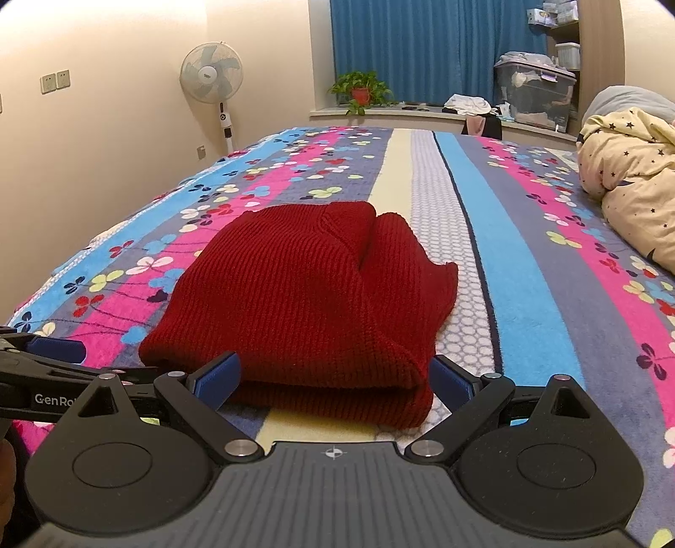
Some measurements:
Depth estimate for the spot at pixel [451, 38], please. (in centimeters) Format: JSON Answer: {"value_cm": 182.3}
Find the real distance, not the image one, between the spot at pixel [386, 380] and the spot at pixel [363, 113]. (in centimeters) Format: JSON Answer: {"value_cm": 203.5}
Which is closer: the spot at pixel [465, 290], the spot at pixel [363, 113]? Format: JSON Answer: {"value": "spot at pixel [465, 290]"}
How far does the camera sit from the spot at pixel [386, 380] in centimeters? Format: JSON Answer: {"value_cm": 21.3}
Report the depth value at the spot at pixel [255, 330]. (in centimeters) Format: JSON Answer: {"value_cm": 24.0}
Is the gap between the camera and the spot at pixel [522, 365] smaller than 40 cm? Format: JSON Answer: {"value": true}
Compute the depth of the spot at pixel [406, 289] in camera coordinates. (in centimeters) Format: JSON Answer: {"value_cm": 28.7}
